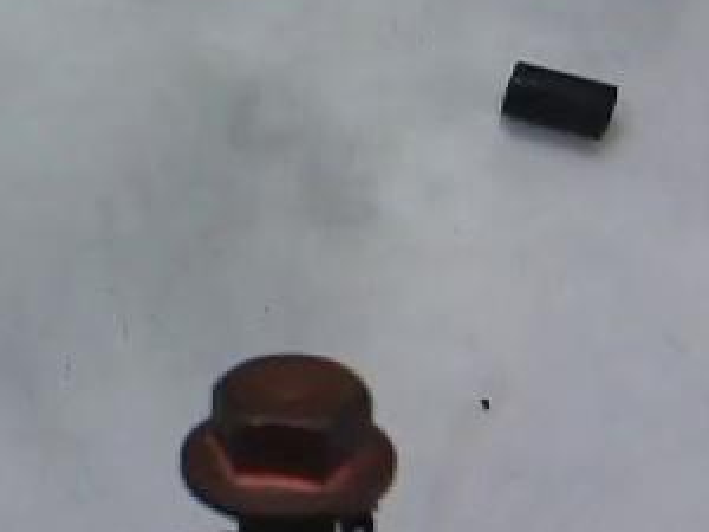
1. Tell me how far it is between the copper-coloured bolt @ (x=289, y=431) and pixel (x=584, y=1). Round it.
about 35 centimetres
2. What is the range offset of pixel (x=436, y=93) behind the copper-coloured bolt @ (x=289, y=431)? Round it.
about 31 centimetres
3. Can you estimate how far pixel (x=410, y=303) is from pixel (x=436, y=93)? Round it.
about 8 centimetres
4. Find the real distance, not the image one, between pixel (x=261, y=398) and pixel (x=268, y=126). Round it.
about 30 centimetres
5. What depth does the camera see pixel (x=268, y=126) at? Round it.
about 40 centimetres
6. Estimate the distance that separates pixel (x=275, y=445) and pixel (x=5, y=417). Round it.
about 29 centimetres
